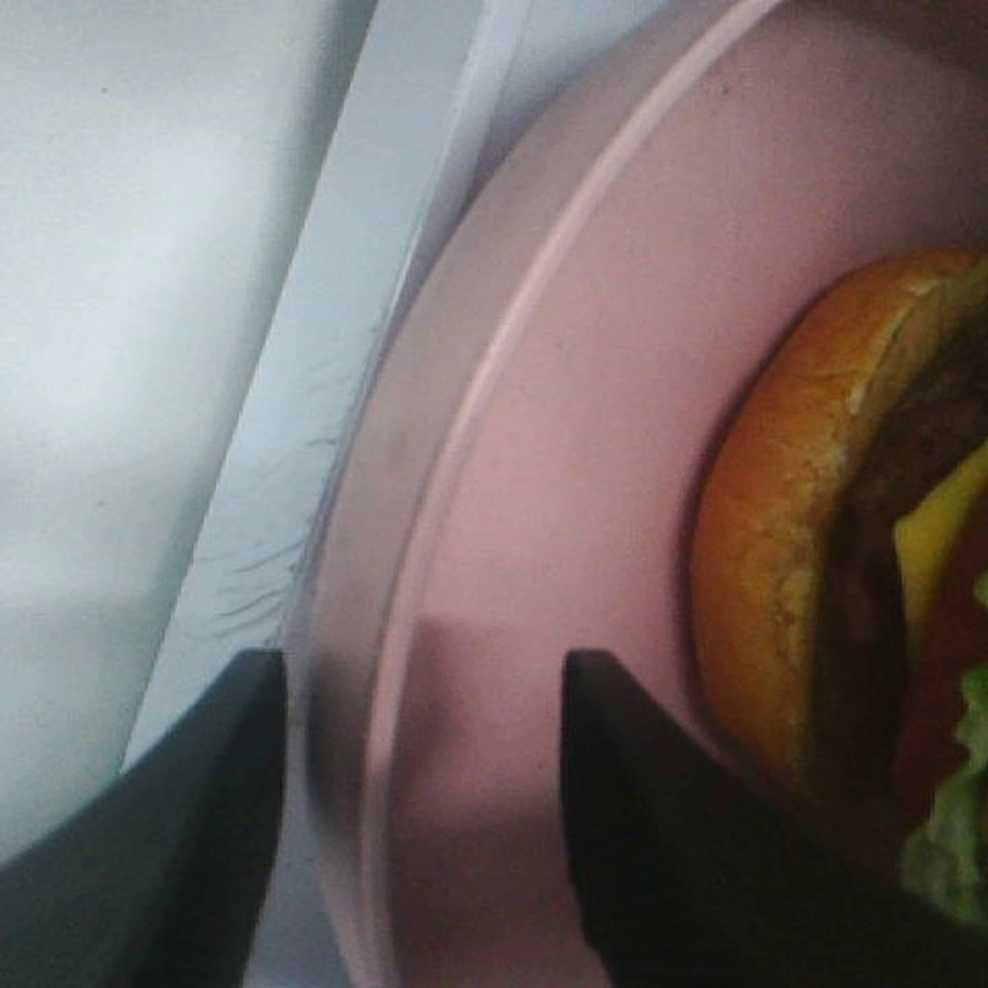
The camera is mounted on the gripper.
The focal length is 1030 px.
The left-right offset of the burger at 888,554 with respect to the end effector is 8.5 cm right.
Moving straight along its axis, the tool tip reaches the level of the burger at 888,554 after 6.7 cm.
